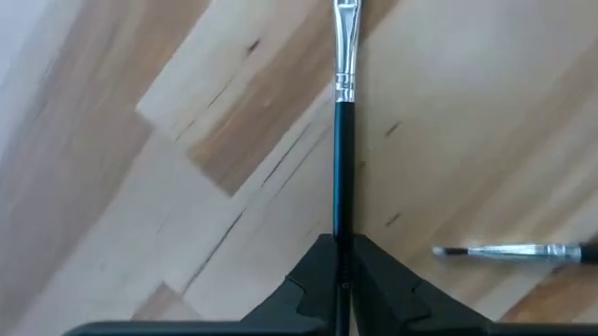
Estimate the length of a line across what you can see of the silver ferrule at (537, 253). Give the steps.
Real size ≈ 2.8 cm
Endpoints: (468, 253), (580, 253)
Size in pixels = 580 - 468 = 112 px
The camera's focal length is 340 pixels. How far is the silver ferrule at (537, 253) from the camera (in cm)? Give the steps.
Depth = focal length × real size / size in pixels = 340 × 2.8 / 112 = 8.5 cm
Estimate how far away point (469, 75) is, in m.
0.088
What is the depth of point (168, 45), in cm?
9.7
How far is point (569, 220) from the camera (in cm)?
9.1
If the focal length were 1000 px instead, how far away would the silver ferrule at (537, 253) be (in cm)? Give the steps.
Depth = focal length × real size / size in pixels = 1000 × 2.8 / 112 = 25.0 cm
